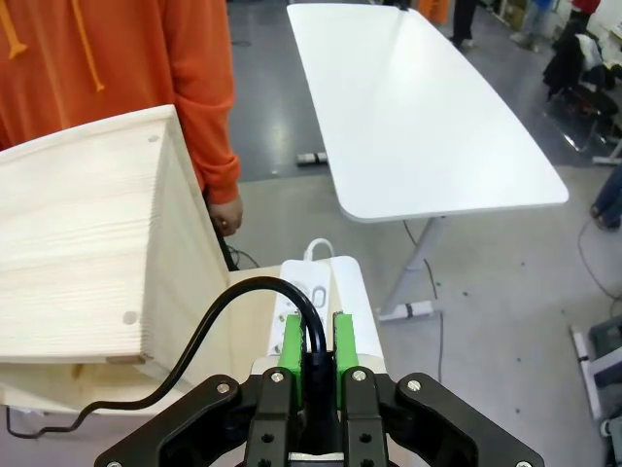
Taking depth into account, point column 491, row 97 and the white table at column 417, row 107 are 11.7 inches apart.
The real-world distance between point column 164, row 282 and point column 280, row 125 is approximately 81.6 inches.
When point column 491, row 97 and point column 292, row 349 are compared by distance to the camera, the closer is point column 292, row 349.
Between the white table at column 417, row 107 and point column 280, row 125, the one closer to the camera is the white table at column 417, row 107.
Point column 518, row 169 has a depth from the camera of 29.6 inches.
